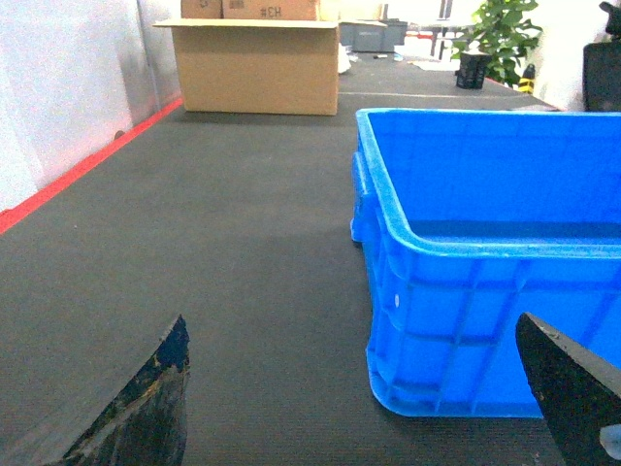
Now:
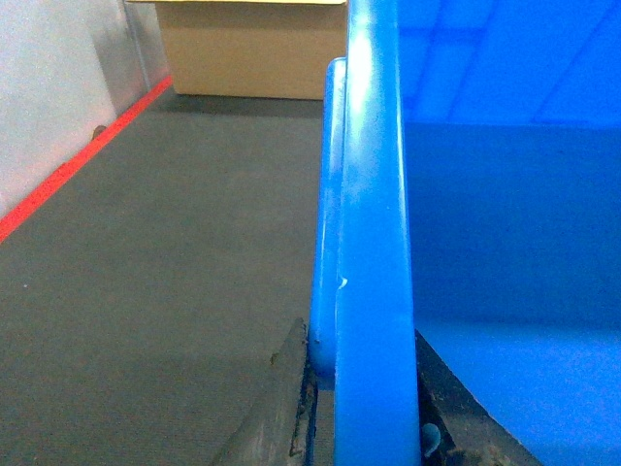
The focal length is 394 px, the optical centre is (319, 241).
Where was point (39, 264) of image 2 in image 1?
[85, 213]
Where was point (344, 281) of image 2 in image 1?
moved
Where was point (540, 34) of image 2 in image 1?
out of view
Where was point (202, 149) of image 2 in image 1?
[217, 142]
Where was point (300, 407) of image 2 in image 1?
on the gripper
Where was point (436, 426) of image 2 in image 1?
on the gripper
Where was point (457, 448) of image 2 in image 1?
on the gripper
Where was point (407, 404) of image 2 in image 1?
on the gripper
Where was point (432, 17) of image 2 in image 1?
out of view
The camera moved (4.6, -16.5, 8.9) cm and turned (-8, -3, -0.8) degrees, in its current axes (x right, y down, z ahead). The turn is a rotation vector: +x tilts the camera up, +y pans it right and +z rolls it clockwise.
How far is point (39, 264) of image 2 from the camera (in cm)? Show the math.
Same point in image 1: (85, 213)
Lens distortion: small
With the camera's turn undone = (85, 213) rotated by (8, 3, 0.8) degrees = (109, 155)
Parallax in y = 155 - 264 = -109 px
Pixels from centre = 155 - 241 = -86 px
Depth = (focal length · move down - pixels from centre · move ahead) / parallax = (394 · (-16.5) - (-86) · 8.9) / (-109) = (-6501 - (-765.4)) / (-109) = -5735.6 / (-109) = 52.6 cm
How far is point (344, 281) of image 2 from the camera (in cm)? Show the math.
Same point in image 1: it moved, so can't triangulate
Estimated depth ≈ 7.4 cm
